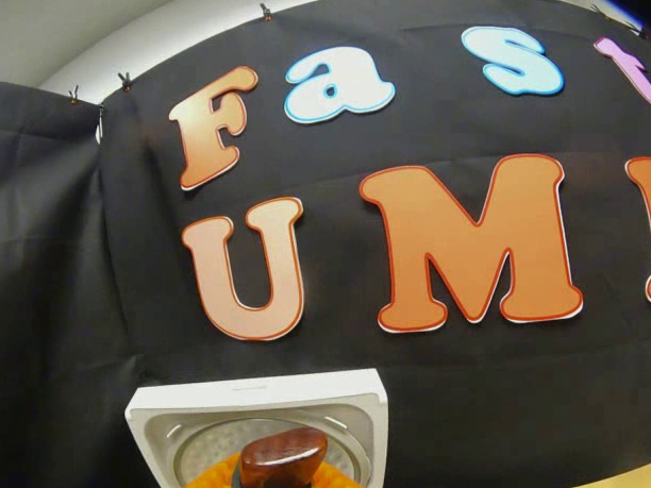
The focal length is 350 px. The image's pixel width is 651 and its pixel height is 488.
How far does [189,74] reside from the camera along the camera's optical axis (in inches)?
28.58

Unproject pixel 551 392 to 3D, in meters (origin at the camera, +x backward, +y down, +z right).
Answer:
(-0.422, 0.244, 0.387)

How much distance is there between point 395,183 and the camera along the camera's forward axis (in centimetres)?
54.4

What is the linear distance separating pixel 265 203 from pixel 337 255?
17.5 centimetres

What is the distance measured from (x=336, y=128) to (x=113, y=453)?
895 mm

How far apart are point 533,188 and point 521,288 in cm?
17.6

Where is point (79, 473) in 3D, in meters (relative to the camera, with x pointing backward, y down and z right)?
(-0.409, 0.519, -0.494)

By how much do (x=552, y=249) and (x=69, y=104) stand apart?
121.9 centimetres

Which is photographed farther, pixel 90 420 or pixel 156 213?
pixel 156 213

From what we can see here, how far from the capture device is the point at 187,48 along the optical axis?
751mm

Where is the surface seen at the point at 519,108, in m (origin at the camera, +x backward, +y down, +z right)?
(-0.477, -0.277, 0.339)

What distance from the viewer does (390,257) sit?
0.539 m

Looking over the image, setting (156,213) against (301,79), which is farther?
(156,213)

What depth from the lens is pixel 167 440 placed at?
0.218 metres

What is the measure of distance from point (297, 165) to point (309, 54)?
0.292 meters

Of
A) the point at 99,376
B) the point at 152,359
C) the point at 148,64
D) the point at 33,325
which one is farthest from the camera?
the point at 148,64

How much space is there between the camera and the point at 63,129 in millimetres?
700

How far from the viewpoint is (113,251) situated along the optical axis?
73.6 cm

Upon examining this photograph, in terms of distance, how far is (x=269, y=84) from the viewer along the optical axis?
25.28 inches

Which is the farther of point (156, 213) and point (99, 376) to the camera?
point (156, 213)

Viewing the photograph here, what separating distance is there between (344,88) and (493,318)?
1.675 feet

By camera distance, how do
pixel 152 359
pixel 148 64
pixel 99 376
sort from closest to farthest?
pixel 99 376 < pixel 152 359 < pixel 148 64

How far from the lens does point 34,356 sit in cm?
45.4
